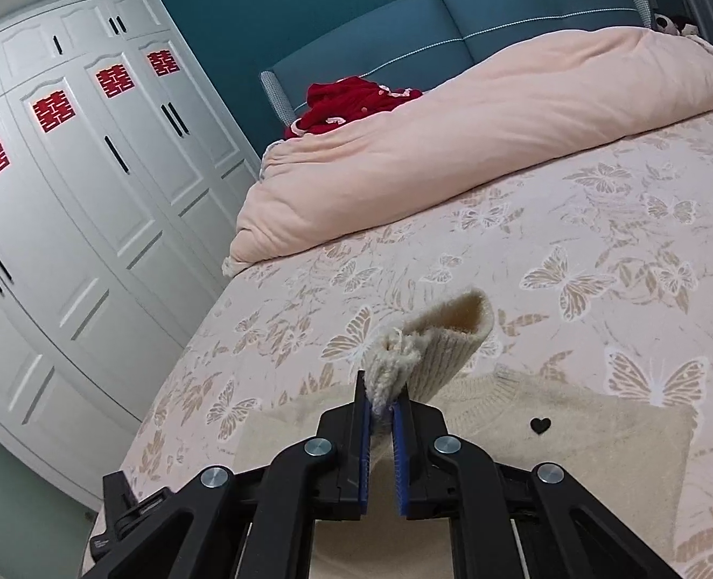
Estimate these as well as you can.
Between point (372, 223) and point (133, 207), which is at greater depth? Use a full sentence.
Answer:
Looking at point (372, 223) and point (133, 207), the one further back is point (133, 207).
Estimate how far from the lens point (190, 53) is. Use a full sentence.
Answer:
The camera's distance to point (190, 53) comes out to 151.9 cm.
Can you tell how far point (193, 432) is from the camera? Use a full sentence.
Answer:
From the viewpoint of this photo, point (193, 432) is 51.9 cm away.
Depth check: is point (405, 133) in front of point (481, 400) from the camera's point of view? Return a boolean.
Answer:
false
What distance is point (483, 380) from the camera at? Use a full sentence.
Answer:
The camera depth at point (483, 380) is 34.1 cm.
